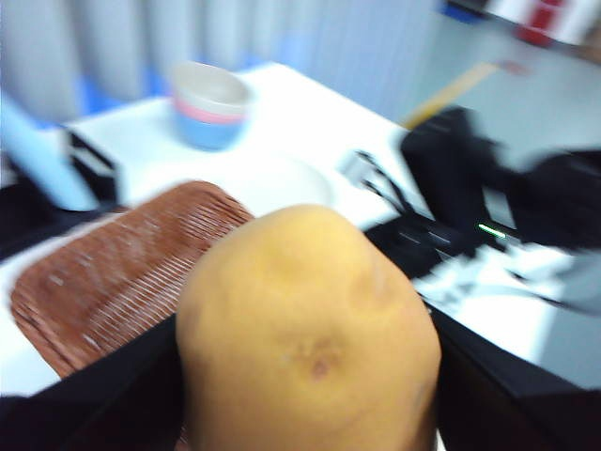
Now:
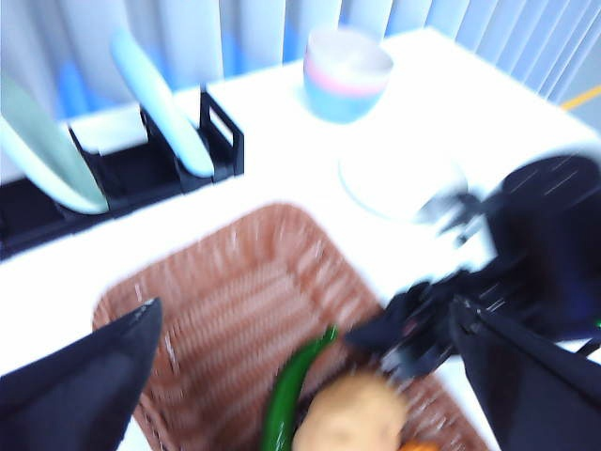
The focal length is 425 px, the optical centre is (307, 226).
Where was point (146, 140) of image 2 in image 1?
[5, 184]
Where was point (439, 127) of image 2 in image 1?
[300, 147]
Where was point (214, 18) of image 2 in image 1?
[67, 58]
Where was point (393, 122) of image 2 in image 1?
[260, 146]
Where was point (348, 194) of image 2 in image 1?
hidden
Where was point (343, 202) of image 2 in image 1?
hidden
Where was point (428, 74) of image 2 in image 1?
[283, 102]
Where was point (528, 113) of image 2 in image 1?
[370, 129]
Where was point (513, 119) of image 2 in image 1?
[359, 135]
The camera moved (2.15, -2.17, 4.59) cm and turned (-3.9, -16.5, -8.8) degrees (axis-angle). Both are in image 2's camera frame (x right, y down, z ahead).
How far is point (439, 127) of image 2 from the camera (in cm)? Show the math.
Same point in image 1: (300, 147)
Lens distortion: small
Without the rotation = (300, 147) rotated by (3.9, 16.5, 8.8) degrees = (441, 122)
Parallax in y = 122 − 127 = -5 px, too small to triangulate
Estimated depth ≈ 79.8 cm
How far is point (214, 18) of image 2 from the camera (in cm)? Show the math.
Same point in image 1: (67, 58)
Lens distortion: small
Without the rotation = (67, 58) rotated by (3.9, 16.5, 8.8) degrees = (232, 19)
Parallax in x = 232 − 214 = 18 px
Pixels from centre = 232 − 307 = -75 px
Depth = (focal length × move right − pixels from centre × move ahead) ÷ parallax = (425 × 2.15 − (-75) × 4.59) ÷ 18 = (913.75 − (-344.25)) ÷ 18 = 1258 ÷ 18 = 69.9 cm
